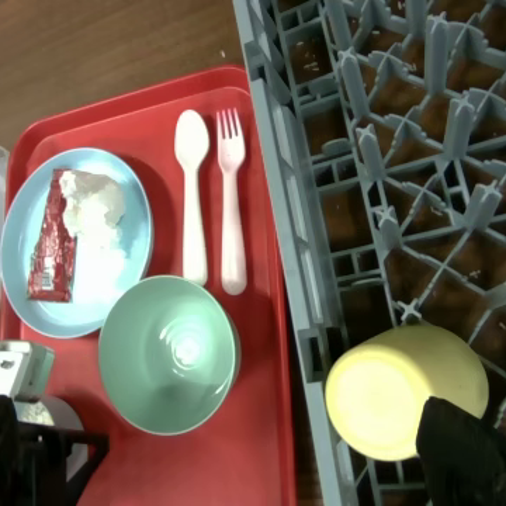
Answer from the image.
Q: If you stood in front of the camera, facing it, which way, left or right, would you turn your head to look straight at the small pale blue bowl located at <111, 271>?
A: Right
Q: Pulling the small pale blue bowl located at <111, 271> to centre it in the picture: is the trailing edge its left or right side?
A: Left
